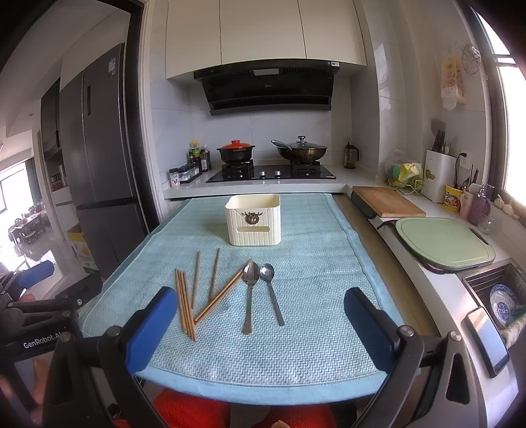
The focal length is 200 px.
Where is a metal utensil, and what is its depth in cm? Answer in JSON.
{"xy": [251, 272], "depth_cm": 49.1}
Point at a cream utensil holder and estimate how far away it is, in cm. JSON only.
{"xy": [252, 216], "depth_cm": 58.0}
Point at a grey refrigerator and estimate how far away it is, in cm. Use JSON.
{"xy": [95, 150], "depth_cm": 94.5}
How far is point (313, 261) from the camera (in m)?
0.539
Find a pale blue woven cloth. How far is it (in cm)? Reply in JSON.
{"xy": [315, 359], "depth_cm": 28.5}
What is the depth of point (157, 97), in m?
0.909
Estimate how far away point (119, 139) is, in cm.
90.1
